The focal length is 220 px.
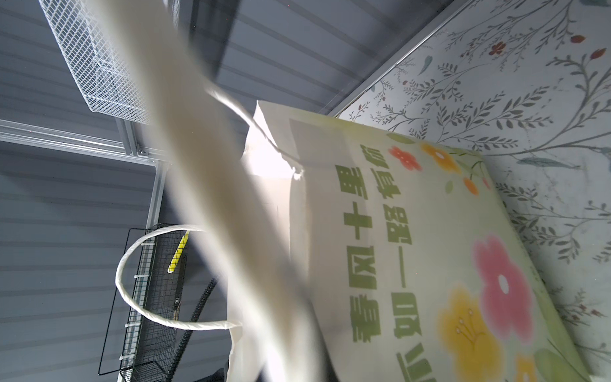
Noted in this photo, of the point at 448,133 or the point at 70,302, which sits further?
the point at 70,302

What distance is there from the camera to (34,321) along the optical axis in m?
0.545

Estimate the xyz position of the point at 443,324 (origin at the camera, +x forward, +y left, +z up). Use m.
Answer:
(0.133, -0.079, -0.072)

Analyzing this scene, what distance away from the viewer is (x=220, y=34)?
379 millimetres

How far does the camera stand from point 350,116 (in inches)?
19.33

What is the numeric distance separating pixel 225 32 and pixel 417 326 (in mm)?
459

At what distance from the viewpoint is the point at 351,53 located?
427 mm

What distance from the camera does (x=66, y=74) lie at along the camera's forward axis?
1.455ft

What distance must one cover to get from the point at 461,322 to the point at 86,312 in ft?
2.846

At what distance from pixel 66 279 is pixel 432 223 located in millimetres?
885

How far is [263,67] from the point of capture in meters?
0.449

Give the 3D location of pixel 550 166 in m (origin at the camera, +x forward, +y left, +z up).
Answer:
(0.226, -0.240, 0.023)

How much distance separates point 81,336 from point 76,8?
0.744m

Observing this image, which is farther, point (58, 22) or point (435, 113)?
point (435, 113)

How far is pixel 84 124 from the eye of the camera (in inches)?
23.99

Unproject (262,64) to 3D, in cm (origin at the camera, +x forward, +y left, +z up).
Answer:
(44.4, 8.8, 24.2)

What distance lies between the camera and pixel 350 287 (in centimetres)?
11.2

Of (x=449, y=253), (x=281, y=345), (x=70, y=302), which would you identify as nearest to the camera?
(x=281, y=345)

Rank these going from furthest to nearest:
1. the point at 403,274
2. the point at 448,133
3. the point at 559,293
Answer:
the point at 448,133, the point at 559,293, the point at 403,274

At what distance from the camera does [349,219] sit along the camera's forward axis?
0.127 m

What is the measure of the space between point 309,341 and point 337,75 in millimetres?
499

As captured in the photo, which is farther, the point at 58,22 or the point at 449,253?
the point at 58,22
